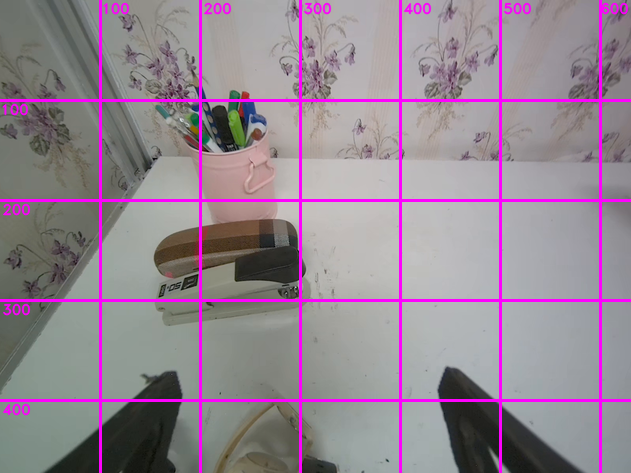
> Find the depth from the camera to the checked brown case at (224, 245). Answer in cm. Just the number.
28.2
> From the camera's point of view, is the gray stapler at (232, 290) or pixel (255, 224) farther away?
pixel (255, 224)
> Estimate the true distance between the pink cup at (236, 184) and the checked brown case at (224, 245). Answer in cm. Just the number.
6.4
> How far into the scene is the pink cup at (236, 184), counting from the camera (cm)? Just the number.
29.0
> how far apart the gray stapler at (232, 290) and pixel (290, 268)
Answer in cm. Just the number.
5.9
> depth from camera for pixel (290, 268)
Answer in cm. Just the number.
25.4
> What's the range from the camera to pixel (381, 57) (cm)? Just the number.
39.5
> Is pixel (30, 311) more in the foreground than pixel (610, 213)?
yes
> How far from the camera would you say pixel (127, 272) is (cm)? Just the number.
30.6
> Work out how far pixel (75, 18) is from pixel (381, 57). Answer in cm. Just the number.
41.5
